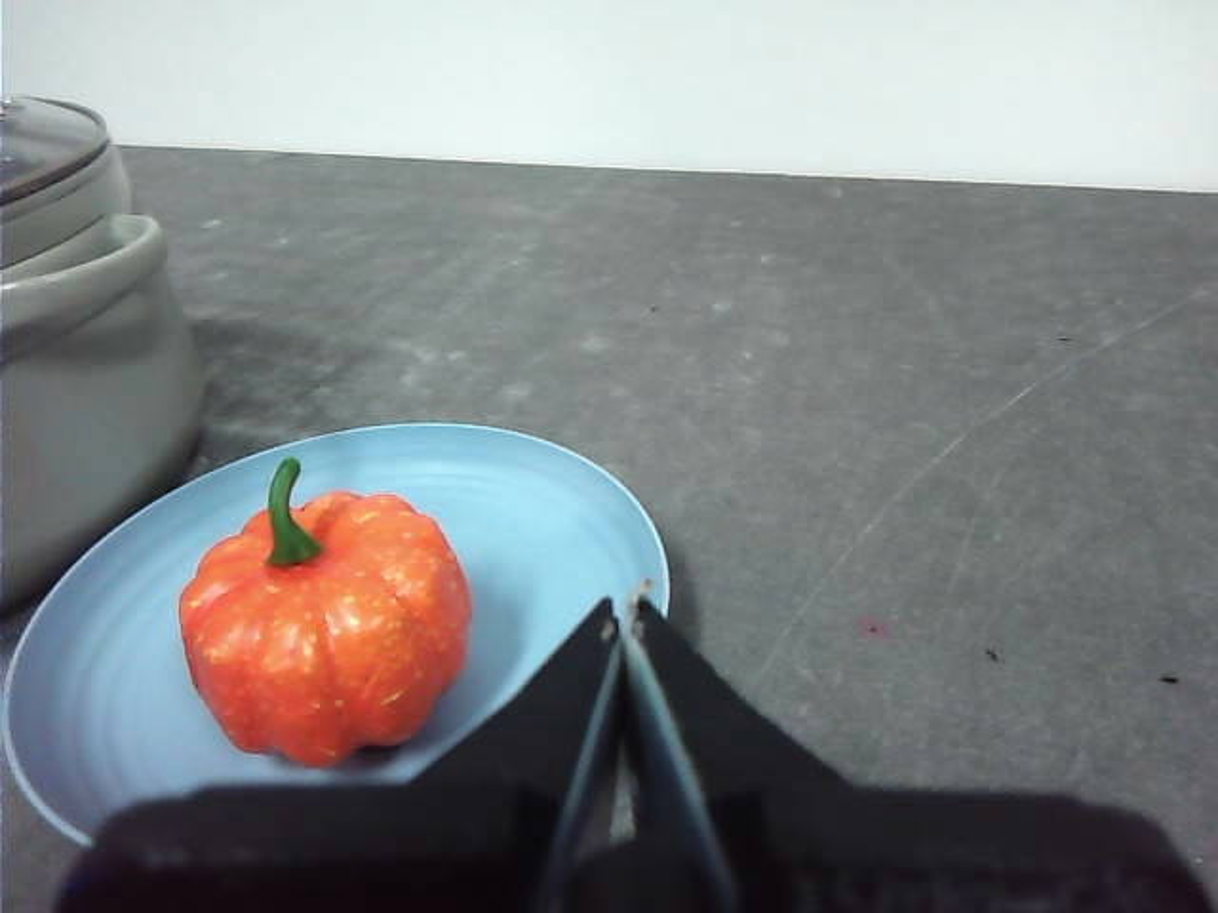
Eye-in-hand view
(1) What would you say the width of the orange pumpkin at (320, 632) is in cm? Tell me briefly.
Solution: The orange pumpkin at (320, 632): about 7.8 centimetres.
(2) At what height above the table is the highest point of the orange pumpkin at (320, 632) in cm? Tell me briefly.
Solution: Its top is 6.5 centimetres up.
